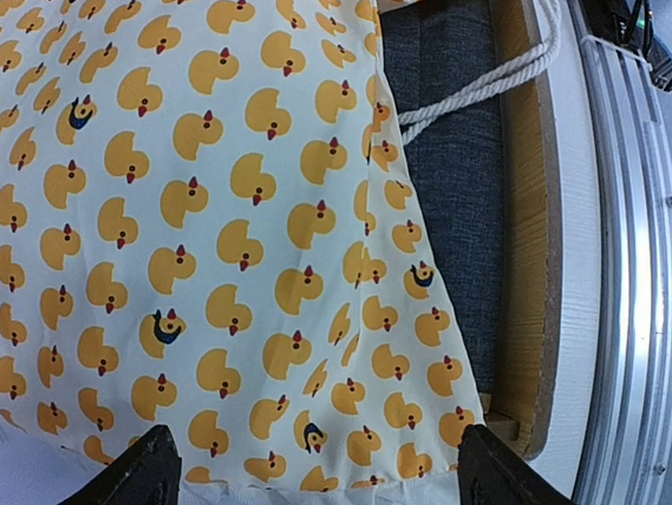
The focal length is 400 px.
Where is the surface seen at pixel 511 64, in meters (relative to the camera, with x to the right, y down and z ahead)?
(0.096, -0.101, 0.187)

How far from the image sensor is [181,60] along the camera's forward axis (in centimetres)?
11.5

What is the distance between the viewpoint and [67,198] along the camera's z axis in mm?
118

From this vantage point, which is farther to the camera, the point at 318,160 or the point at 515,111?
the point at 515,111

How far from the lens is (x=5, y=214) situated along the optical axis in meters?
0.119

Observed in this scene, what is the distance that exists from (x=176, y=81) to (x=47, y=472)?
11.77 inches

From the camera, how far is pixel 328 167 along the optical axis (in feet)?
0.436

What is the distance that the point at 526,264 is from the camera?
17.6cm

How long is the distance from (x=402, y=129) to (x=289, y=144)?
0.095 m

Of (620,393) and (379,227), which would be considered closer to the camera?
(379,227)

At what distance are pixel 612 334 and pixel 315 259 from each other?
27.2 centimetres

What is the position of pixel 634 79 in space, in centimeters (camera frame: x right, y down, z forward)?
(31.6, -17.7, 31.5)

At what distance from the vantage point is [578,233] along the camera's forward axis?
11.30 inches

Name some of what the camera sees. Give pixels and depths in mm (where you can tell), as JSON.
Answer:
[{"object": "white cord", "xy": [493, 72]}, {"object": "footboard", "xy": [527, 214], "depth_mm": 180}]

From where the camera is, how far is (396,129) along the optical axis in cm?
19.1

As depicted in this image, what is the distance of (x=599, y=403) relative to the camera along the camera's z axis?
25.9 cm

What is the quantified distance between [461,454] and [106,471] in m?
0.086

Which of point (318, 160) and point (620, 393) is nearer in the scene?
point (318, 160)
